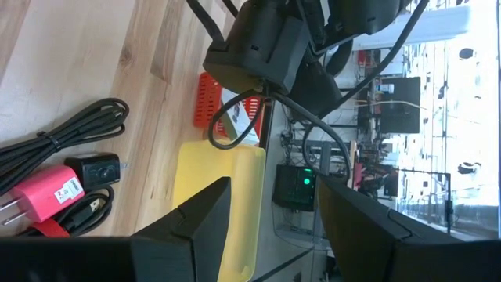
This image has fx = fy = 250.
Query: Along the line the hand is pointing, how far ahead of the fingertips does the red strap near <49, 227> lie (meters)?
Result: About 0.083 meters
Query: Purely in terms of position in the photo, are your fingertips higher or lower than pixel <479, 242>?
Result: Higher
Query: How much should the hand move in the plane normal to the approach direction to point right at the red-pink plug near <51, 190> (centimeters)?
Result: Left 17.8 centimeters; down 5.6 centimeters
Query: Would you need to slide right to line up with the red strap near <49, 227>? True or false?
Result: False
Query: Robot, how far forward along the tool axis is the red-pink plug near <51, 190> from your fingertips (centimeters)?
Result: About 8.6 centimeters
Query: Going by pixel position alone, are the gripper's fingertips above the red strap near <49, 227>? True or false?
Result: True
